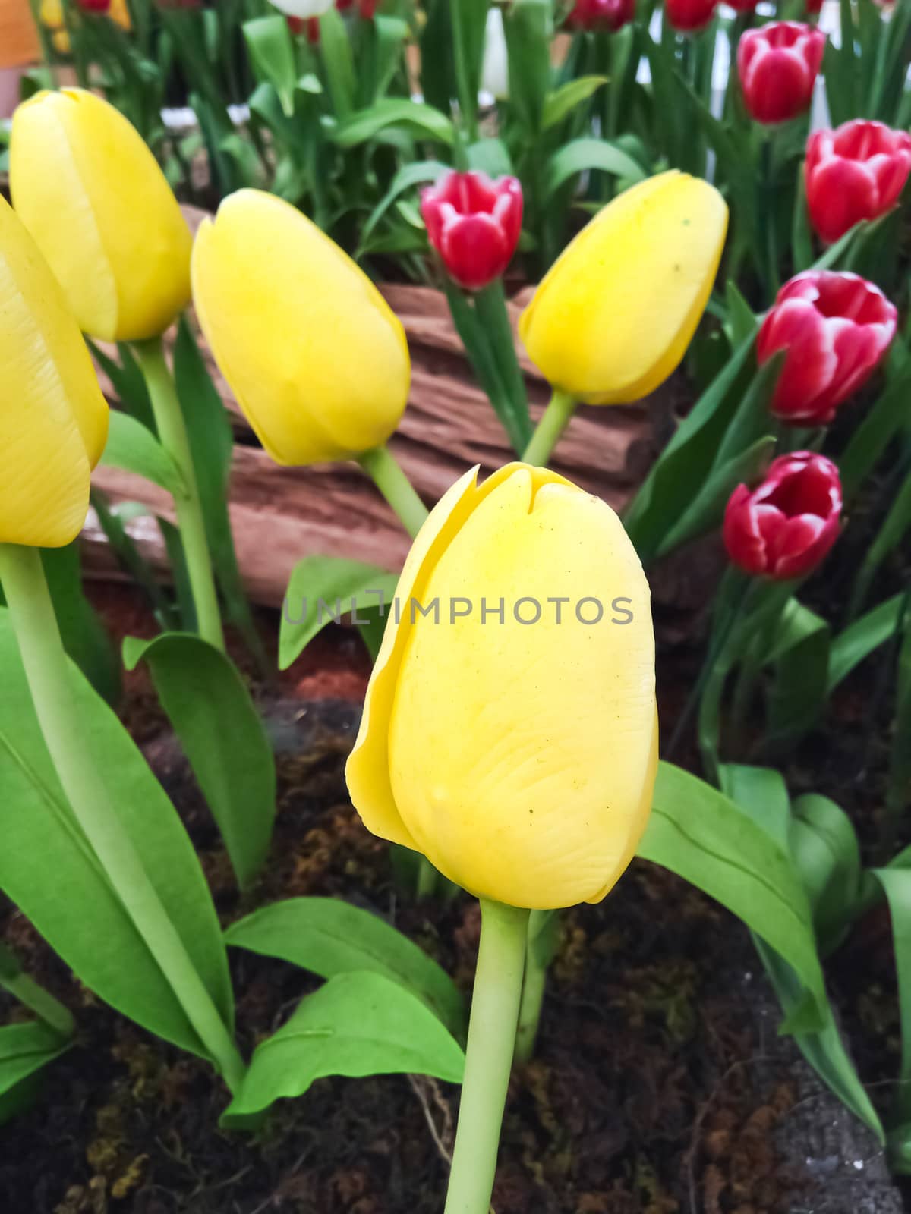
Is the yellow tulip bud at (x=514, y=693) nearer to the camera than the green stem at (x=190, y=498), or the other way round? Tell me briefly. Going with the yellow tulip bud.
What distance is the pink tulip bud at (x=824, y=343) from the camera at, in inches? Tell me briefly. Looks like 13.5 inches.
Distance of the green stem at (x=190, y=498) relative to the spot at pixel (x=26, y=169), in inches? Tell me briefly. ~4.1 inches
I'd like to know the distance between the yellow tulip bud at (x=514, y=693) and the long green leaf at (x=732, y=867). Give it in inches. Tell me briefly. Approximately 4.5 inches.
